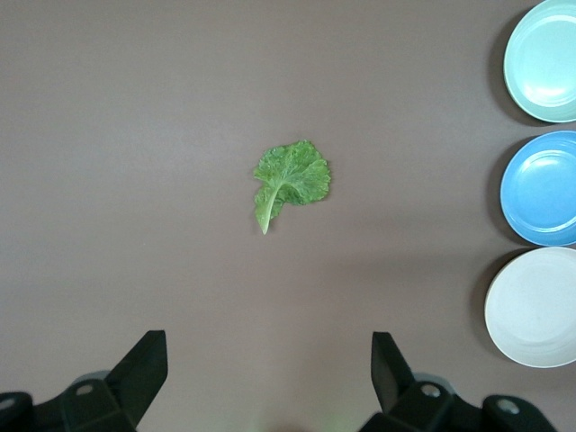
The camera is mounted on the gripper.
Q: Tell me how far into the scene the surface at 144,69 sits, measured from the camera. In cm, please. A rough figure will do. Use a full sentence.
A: The camera sees the surface at 144,69 at a depth of 60 centimetres.
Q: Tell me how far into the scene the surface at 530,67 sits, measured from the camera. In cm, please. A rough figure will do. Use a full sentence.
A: The camera sees the surface at 530,67 at a depth of 58 centimetres.
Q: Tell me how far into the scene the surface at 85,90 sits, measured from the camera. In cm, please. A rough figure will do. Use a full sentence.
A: The camera sees the surface at 85,90 at a depth of 60 centimetres.
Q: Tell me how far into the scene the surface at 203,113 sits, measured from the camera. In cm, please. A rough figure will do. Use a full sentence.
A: The camera sees the surface at 203,113 at a depth of 60 centimetres.
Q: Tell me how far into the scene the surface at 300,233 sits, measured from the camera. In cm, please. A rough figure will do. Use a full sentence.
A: The camera sees the surface at 300,233 at a depth of 63 centimetres.
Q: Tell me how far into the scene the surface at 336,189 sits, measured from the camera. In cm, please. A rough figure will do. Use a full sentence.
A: The camera sees the surface at 336,189 at a depth of 62 centimetres.
